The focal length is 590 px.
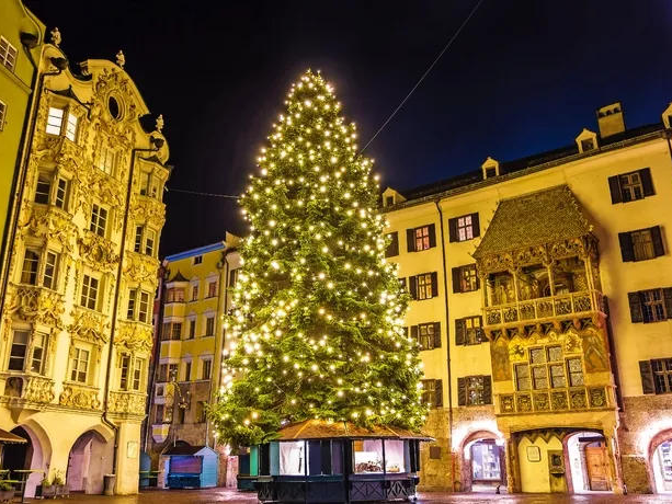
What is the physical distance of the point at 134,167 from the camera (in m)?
32.5

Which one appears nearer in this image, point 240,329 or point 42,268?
point 240,329

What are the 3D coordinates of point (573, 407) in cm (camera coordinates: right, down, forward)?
(1108, 724, 2785)

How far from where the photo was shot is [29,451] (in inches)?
1005

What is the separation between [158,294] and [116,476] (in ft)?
75.3

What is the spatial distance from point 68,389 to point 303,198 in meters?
14.1

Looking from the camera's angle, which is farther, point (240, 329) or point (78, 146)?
point (78, 146)

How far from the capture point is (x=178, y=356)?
46.1 meters

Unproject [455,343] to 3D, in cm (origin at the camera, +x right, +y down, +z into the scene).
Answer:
(668, 513, 3321)

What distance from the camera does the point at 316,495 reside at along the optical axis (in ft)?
60.0

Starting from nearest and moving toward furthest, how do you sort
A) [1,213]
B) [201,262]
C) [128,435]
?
[1,213] → [128,435] → [201,262]

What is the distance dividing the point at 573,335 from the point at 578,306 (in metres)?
1.52

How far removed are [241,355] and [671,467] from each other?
2660cm

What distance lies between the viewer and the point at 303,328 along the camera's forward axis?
19.3m

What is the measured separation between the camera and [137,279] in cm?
3152

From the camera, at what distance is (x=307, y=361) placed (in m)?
18.7

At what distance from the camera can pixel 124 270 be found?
30867mm

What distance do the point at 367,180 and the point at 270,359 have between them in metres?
8.32

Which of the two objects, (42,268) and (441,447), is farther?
(441,447)

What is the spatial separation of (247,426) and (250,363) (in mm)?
2139

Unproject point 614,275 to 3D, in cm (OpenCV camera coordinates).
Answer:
(1374, 116, 2955)

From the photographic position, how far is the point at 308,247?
20245mm

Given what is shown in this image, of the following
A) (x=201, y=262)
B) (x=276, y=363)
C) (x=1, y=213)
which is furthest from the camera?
(x=201, y=262)
